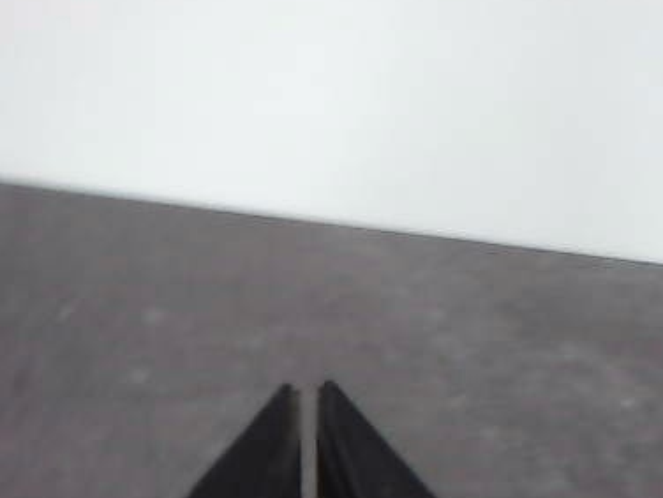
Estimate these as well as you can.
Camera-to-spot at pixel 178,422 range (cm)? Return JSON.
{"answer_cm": 52.1}
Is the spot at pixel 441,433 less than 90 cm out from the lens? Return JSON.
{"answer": true}
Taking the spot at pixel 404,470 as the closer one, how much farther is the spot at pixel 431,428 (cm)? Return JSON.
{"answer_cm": 49.8}
